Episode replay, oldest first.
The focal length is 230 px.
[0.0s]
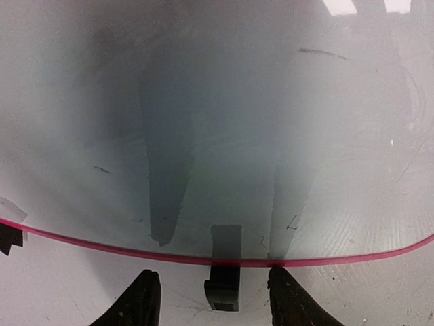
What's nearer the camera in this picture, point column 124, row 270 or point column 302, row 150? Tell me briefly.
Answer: The nearer one is point column 302, row 150.
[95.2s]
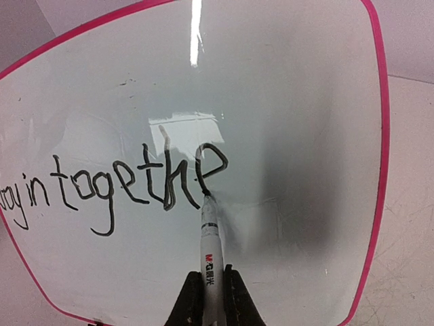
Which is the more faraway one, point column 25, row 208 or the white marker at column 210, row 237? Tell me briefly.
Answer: Point column 25, row 208 is further away.
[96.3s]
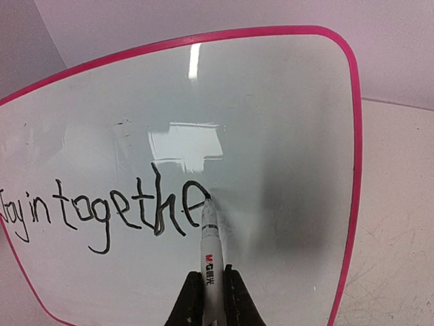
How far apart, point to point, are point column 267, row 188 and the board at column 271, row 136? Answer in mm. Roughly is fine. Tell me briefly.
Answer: Looks like 33 mm.
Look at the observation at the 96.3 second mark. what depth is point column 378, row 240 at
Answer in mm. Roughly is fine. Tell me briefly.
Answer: I'd say 243 mm.
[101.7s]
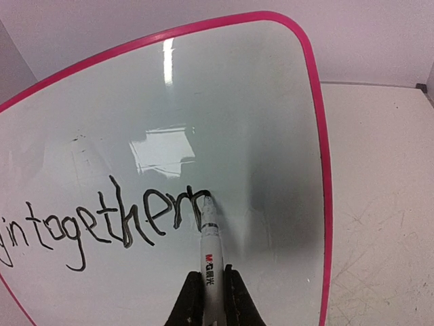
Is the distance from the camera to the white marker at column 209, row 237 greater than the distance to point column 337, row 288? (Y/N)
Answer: N.
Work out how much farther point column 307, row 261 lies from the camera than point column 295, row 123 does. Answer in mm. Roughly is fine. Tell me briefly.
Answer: Point column 307, row 261 is farther by 22 mm.
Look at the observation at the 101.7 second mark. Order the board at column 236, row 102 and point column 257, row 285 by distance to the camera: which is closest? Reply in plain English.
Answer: The board at column 236, row 102, by the look of it.
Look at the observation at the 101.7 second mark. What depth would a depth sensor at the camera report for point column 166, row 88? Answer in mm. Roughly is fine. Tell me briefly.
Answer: The depth is 124 mm.
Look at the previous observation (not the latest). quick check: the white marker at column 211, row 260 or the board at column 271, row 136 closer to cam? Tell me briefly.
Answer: The white marker is closer.
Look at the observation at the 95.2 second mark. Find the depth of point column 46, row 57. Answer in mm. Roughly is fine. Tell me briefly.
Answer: 124 mm or so.
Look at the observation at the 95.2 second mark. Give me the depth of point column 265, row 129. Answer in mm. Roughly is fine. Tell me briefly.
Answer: Maybe 123 mm.
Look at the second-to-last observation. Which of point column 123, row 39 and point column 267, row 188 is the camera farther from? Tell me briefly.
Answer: Point column 123, row 39, it's more distant.
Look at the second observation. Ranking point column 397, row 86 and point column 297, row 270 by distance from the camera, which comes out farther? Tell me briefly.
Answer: I think point column 397, row 86.
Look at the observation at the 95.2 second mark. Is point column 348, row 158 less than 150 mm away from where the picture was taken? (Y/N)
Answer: Y.
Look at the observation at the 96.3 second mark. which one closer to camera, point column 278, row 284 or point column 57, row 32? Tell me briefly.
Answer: point column 278, row 284
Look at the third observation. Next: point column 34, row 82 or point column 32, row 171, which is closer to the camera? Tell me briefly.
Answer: Point column 32, row 171 sits closer.
